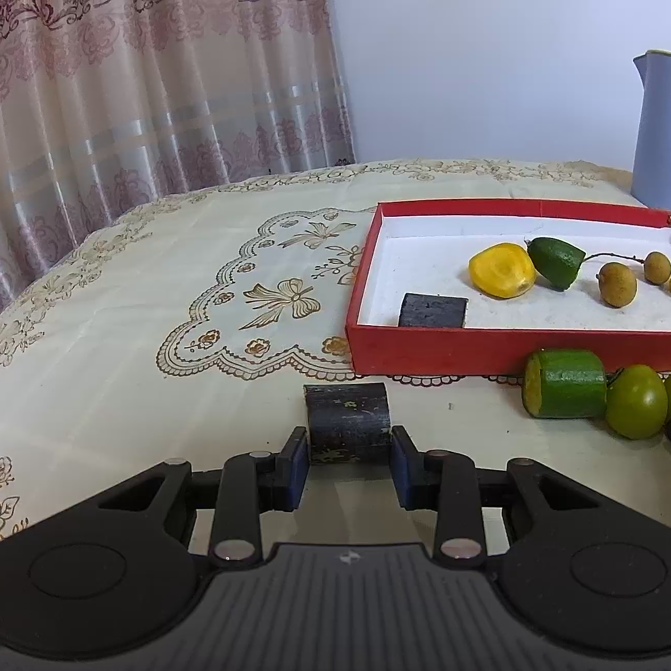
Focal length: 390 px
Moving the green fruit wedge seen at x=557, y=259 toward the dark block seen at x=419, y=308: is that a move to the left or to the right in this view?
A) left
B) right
A) left

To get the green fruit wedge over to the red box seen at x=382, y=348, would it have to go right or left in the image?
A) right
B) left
B) left

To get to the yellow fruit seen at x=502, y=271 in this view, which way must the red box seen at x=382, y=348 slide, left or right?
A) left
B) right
B) right

